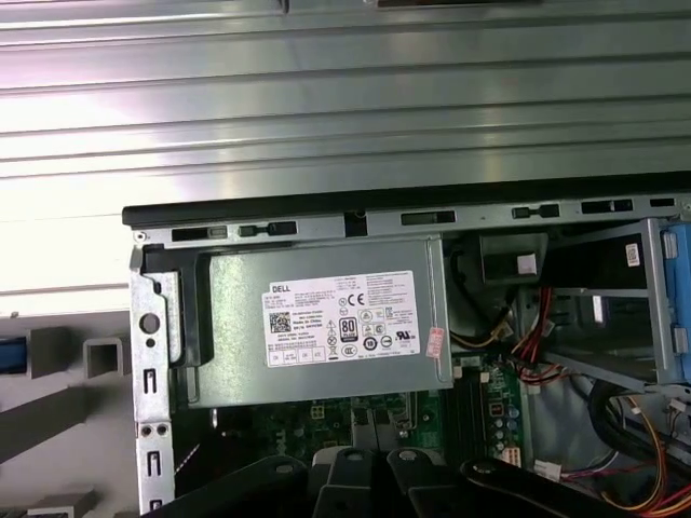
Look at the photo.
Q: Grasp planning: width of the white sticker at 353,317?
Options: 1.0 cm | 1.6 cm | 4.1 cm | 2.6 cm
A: 4.1 cm
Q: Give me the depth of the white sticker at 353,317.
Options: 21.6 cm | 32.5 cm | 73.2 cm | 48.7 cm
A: 21.6 cm
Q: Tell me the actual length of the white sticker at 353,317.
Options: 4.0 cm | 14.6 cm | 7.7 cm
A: 7.7 cm
